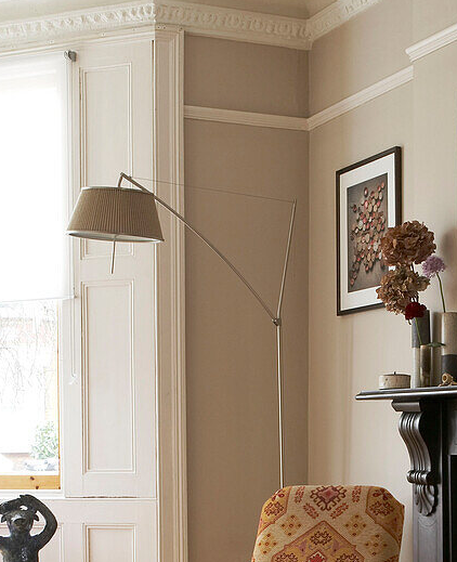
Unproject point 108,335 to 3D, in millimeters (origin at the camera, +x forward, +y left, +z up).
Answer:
(5737, 591, -270)

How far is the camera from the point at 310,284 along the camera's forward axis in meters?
5.97

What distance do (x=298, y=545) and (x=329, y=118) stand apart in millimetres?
2277

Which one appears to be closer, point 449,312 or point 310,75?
point 449,312

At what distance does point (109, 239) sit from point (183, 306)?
1.19m

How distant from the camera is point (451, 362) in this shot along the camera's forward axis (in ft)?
14.2

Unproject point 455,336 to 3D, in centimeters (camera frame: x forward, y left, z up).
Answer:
(442, -88, -21)

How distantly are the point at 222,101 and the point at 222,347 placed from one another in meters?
1.25

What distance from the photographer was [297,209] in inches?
237

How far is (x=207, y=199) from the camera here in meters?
5.85

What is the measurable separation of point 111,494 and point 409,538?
156cm

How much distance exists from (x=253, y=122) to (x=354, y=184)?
0.71m

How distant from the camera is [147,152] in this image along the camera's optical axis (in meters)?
5.80

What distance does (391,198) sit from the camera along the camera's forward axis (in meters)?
5.23

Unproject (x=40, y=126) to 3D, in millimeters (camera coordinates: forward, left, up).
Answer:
(6033, 953, 781)

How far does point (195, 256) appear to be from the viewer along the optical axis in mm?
5793

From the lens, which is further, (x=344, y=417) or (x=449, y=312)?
(x=344, y=417)

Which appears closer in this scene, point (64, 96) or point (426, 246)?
point (426, 246)

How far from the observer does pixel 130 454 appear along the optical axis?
18.5 feet

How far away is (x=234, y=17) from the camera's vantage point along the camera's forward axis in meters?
5.95

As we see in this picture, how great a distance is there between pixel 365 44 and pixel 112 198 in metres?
1.77
